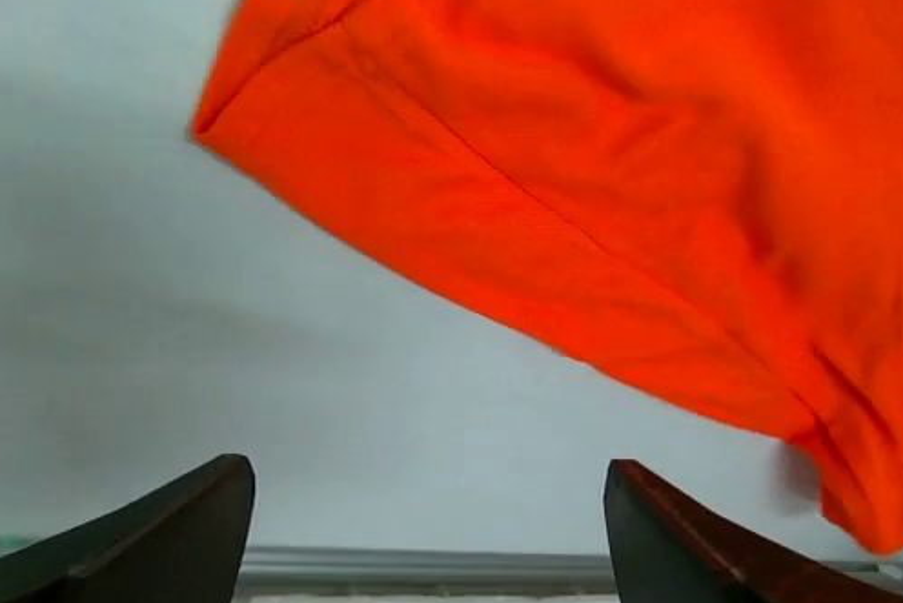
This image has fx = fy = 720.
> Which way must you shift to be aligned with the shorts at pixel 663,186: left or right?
right
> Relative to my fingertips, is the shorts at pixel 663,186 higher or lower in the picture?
higher
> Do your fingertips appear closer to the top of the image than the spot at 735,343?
no
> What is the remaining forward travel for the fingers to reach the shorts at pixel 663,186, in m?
0.15
